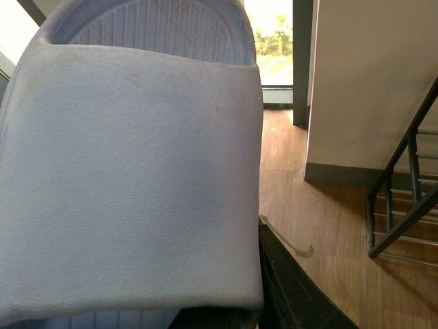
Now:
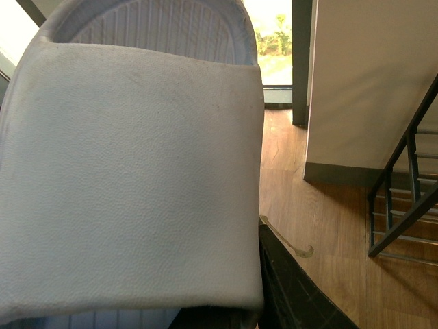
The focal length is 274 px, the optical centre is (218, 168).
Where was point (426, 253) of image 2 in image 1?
[427, 254]
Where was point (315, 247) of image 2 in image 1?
[315, 247]
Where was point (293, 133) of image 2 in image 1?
[293, 133]
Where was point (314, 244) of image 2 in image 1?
[314, 244]
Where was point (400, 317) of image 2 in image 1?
[400, 317]
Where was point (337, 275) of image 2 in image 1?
[337, 276]
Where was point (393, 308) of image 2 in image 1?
[393, 309]
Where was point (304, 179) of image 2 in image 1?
[305, 180]
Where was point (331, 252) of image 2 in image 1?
[332, 253]
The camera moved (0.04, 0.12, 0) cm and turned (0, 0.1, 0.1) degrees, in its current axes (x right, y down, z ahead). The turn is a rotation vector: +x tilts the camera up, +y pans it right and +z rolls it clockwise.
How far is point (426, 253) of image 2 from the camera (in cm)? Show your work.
Match in image 1: (427, 254)
Lens distortion: small
Without the rotation = (427, 254) rotated by (0, -0.1, -0.1) degrees = (426, 254)
Parallax in y = 254 − 253 = 1 px, too small to triangulate
Estimated depth ≈ 64.5 cm
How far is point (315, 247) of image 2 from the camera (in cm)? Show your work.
Match in image 1: (315, 247)
Lens distortion: small
Without the rotation = (315, 247) rotated by (0, -0.1, -0.1) degrees = (315, 247)
Parallax in x = 315 − 315 = 0 px, too small to triangulate
Estimated depth ≈ 70.8 cm
